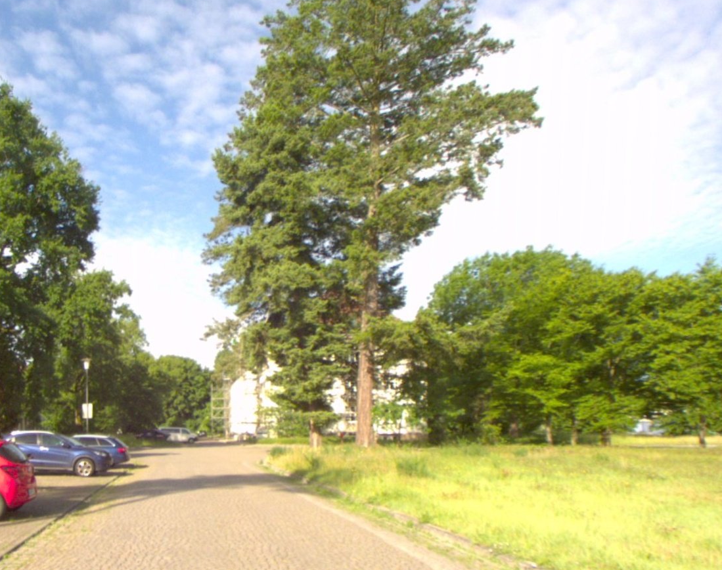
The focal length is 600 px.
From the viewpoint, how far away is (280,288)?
31.5m

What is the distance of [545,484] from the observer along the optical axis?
15.8 m

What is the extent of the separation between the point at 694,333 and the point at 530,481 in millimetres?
23205

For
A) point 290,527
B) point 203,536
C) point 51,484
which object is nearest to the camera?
point 203,536

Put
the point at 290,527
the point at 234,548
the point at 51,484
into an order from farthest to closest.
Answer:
the point at 51,484, the point at 290,527, the point at 234,548

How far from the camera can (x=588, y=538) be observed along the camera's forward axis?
29.1 ft

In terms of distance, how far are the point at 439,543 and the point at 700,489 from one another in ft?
30.3

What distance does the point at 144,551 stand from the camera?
714 centimetres

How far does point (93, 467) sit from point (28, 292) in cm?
3163

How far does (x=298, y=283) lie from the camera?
106 ft

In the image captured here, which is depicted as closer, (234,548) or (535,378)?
(234,548)

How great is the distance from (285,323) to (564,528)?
26.0 metres

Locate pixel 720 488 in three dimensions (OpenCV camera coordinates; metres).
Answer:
(7.94, 4.86, 16.21)

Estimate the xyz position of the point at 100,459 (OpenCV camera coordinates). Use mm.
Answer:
(-8696, 5618, 18388)

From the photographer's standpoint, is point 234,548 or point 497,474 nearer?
point 234,548

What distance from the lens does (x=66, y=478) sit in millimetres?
17767

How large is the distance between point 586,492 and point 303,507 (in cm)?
652

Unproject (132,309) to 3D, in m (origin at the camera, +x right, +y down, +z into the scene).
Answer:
(-28.99, 2.16, 73.61)

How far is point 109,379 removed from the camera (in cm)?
6853

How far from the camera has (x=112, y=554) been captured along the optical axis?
6908mm

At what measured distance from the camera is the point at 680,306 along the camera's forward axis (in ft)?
126

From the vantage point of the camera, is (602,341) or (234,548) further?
(602,341)

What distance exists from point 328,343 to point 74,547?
26.4 metres
